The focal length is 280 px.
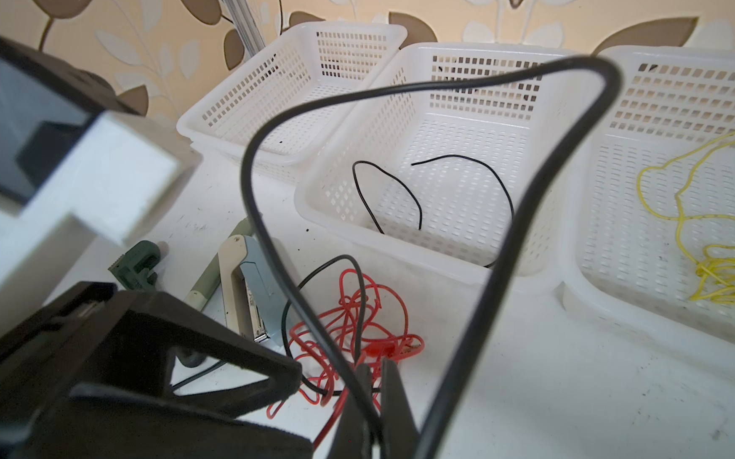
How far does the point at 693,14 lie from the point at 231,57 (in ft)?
2.72

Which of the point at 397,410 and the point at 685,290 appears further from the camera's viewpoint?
the point at 685,290

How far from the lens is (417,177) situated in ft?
1.39

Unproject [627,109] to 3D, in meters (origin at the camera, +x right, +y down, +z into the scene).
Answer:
(0.348, -0.151, 0.363)

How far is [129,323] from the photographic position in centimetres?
11.9

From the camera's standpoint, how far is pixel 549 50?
36.9 cm

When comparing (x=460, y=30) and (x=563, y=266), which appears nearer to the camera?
(x=563, y=266)

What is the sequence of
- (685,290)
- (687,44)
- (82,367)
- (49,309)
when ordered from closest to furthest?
(82,367)
(49,309)
(685,290)
(687,44)

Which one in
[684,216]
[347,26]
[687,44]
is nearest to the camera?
[684,216]

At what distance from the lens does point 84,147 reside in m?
0.07

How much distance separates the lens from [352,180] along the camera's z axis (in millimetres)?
375

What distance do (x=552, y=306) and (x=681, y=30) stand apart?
37.6 cm

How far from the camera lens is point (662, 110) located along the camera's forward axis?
0.35 metres

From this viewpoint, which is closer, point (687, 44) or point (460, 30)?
point (687, 44)

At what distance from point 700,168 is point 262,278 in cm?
55.6

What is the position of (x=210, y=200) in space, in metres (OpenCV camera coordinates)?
(-0.267, -0.048, 0.490)

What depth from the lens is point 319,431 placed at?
0.28 metres

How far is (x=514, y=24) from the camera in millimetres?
420

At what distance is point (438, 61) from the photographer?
43.7 cm

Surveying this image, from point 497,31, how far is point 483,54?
7.6 cm

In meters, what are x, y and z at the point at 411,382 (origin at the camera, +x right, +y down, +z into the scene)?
(0.044, 0.141, 0.284)

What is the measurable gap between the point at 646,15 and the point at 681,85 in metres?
0.10

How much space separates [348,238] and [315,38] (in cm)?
50.0
